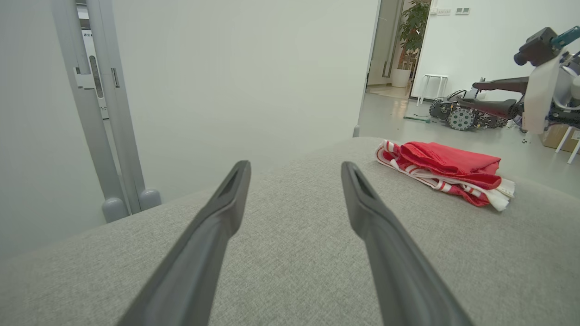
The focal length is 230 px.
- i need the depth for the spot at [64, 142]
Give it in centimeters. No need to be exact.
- It's about 39 centimeters away.
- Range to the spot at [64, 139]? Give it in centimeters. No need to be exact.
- 39 centimeters.
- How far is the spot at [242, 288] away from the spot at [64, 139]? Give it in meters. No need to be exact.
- Roughly 0.46 meters.
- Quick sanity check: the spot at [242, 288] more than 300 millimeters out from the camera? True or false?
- false
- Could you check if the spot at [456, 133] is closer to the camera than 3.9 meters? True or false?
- true
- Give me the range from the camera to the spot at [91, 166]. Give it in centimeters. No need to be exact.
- That's 44 centimeters.
